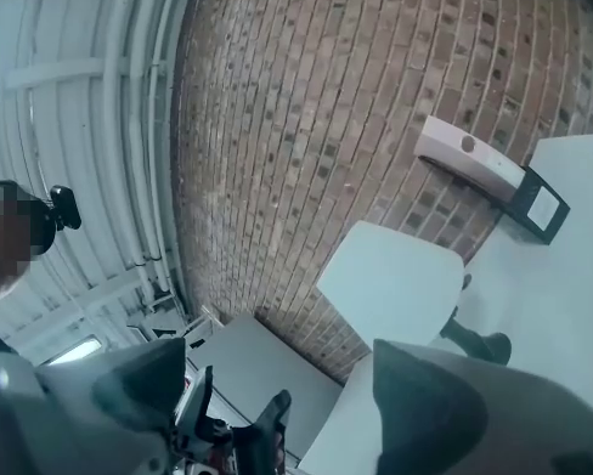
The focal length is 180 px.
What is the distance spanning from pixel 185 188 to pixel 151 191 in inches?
11.30

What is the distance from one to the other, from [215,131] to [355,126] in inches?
27.52

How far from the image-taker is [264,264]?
98.1 centimetres

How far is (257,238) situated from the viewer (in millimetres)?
944

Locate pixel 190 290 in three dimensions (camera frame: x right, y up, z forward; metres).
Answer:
(-1.222, -0.609, 1.845)

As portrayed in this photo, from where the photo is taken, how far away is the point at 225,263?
3.916ft

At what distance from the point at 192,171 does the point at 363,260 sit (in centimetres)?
119.6

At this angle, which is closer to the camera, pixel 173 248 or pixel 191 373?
pixel 191 373

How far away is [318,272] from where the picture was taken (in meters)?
0.81

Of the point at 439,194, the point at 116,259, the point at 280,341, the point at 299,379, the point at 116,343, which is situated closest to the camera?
the point at 439,194

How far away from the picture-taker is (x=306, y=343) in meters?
1.03

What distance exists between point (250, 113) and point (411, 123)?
0.61 metres

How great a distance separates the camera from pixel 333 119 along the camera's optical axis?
0.56 metres

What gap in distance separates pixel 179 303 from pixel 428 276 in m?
2.46

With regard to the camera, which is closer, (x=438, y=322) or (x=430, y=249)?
(x=438, y=322)

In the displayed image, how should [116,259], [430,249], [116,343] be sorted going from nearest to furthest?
[430,249] < [116,259] < [116,343]

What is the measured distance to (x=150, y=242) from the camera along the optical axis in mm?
1261

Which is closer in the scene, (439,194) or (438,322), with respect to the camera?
(438,322)

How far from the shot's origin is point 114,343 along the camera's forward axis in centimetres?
147.2

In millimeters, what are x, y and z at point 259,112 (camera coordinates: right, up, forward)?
(-142, 526, 684)

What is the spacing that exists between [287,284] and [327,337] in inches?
14.45

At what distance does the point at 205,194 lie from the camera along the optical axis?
1.05 metres

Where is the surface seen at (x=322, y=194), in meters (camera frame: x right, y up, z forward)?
(0.098, 0.159, 0.681)
